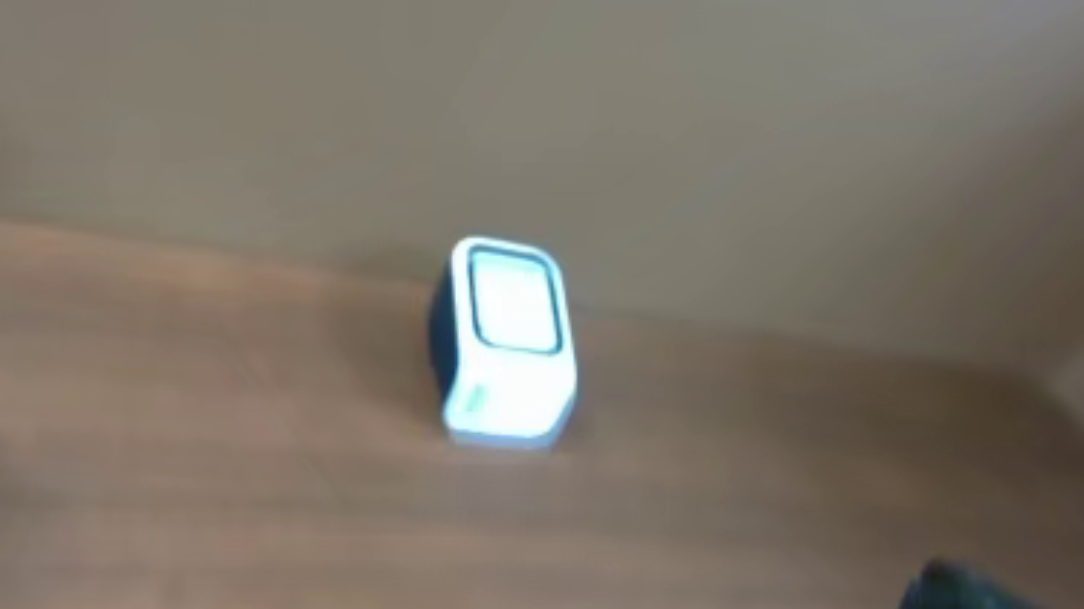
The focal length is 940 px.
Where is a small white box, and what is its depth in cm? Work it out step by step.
Position in the image: (502, 346)
Opposite edges: (502, 242), (502, 445)
Size in the image = 445 - 242 = 203 px
True size ≈ 14.6 cm
Depth = focal length · true size / size in the image = 940 · 14.6 / 203 = 67.6 cm
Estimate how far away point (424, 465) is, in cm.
62.9
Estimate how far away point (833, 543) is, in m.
0.708
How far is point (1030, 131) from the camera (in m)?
0.782
